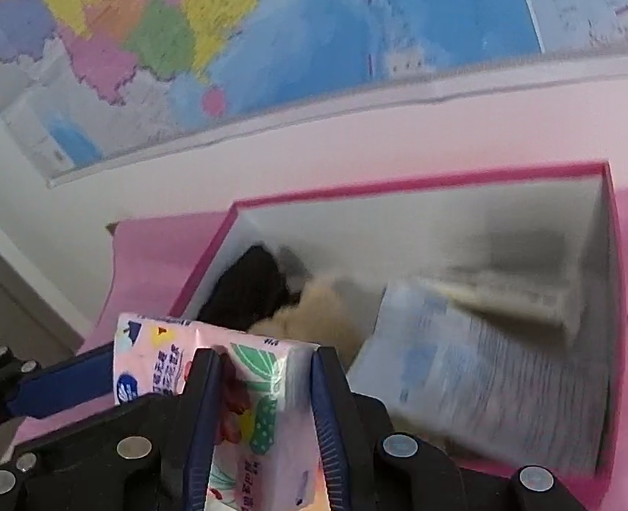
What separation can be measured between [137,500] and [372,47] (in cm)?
28.1

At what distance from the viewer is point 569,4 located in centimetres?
19.0

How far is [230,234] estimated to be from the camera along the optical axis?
1.170 feet

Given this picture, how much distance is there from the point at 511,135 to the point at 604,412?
18.0 cm

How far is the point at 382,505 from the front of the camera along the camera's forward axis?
7.2 cm

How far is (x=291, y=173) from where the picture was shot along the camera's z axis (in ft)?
1.318

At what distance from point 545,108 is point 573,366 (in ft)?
0.506

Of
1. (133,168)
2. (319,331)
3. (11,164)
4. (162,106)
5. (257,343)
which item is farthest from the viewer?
(11,164)

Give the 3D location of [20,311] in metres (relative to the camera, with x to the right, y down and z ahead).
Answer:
(-0.958, 0.194, 1.259)

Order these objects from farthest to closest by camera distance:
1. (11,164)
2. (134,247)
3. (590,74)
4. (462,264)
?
1. (11,164)
2. (134,247)
3. (462,264)
4. (590,74)

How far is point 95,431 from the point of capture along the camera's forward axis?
0.374 feet

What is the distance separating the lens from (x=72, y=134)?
534mm

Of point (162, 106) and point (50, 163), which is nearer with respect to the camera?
point (162, 106)

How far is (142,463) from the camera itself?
7.3 cm

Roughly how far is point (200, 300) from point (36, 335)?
4.301ft

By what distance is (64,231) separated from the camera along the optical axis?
848mm

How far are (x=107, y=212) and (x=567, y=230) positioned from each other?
25.13 inches

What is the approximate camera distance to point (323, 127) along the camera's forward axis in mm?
345

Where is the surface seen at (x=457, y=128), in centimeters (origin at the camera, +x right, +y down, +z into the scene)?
(9.9, -8.5, 29.0)

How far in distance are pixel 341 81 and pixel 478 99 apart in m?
0.097

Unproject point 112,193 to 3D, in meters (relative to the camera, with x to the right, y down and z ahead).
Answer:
(-0.291, -0.090, 0.606)

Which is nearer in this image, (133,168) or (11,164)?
(133,168)
